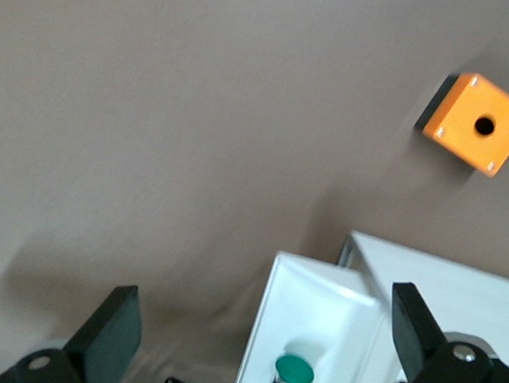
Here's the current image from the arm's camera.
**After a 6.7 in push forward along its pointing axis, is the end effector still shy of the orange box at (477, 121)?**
Yep.

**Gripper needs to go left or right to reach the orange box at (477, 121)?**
Right.

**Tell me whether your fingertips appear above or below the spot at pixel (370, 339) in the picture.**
Above.

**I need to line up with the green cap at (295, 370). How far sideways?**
0.6 in to the right.

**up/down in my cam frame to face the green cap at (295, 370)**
Down.

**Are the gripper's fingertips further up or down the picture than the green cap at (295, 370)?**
Up.

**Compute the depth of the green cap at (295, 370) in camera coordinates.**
15.9 in.

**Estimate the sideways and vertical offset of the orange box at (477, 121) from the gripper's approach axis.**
7.7 in to the right, then 1.7 in up.

